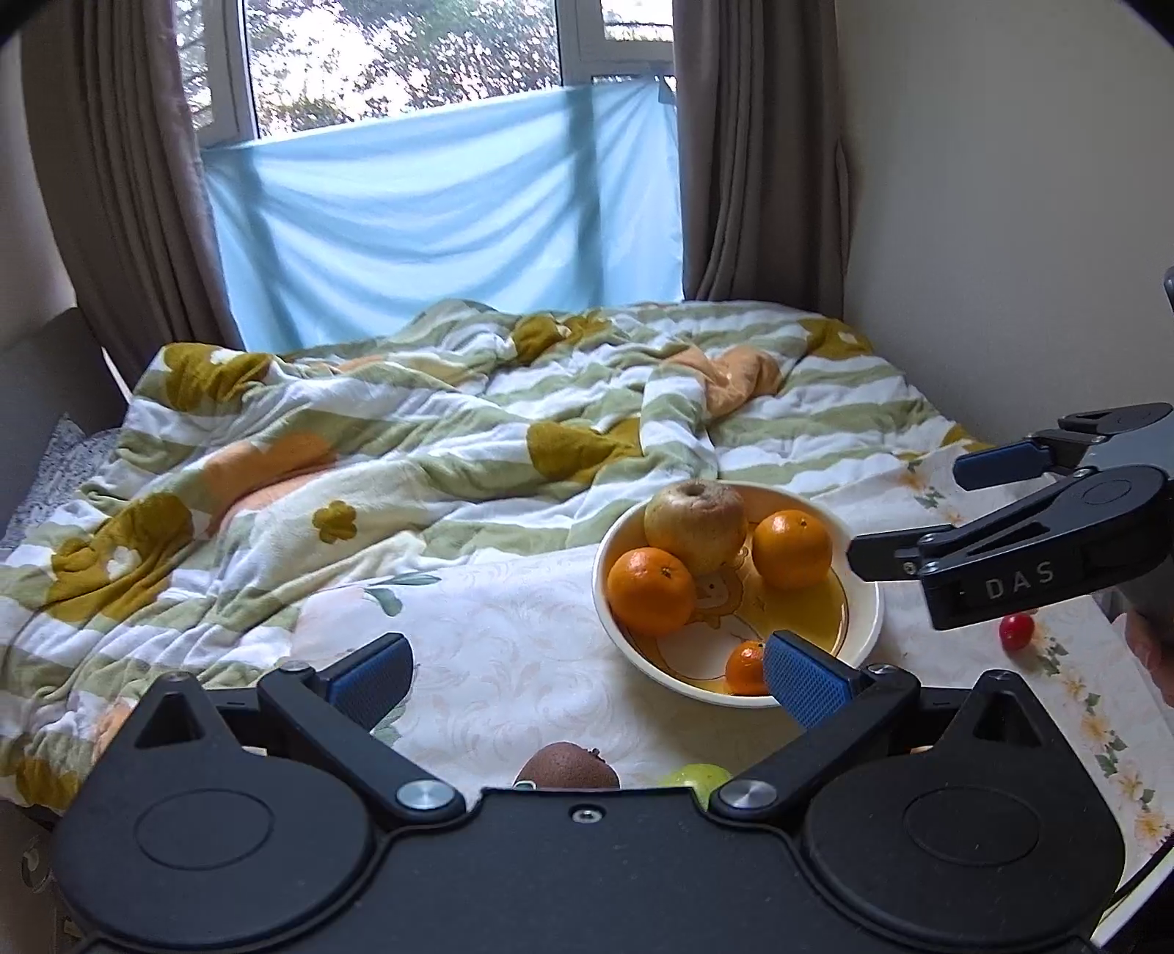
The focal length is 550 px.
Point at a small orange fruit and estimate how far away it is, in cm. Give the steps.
Pixel: (650, 584)
Edge pixels: (618, 559), (684, 625)
Size in pixels = sqrt((684 - 618)^2 + (625 - 559)^2) = 93 px
Real size ≈ 5.8 cm
Depth = focal length * real size / size in pixels = 550 * 5.8 / 93 = 34.3 cm
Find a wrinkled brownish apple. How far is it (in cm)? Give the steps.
Pixel: (695, 521)
Edge pixels: (657, 493), (738, 550)
Size in pixels = sqrt((738 - 657)^2 + (550 - 493)^2) = 99 px
Real size ≈ 6.6 cm
Depth = focal length * real size / size in pixels = 550 * 6.6 / 99 = 36.7 cm
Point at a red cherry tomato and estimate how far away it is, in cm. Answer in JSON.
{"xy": [1017, 627], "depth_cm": 29.8}
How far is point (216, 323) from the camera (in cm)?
113.2
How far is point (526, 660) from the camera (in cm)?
34.7
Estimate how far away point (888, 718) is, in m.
0.08
